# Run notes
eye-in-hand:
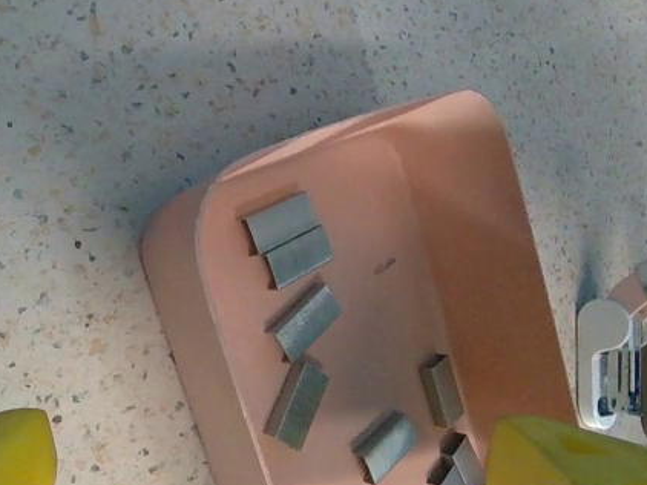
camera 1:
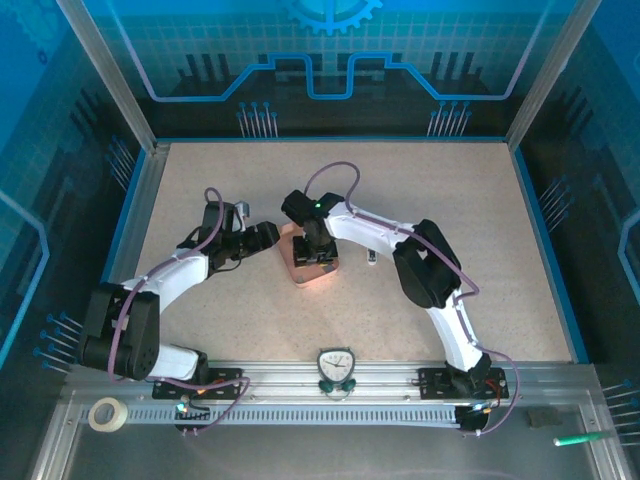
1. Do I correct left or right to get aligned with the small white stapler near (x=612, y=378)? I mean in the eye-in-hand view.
right
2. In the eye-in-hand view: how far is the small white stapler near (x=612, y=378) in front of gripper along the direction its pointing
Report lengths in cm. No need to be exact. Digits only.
17
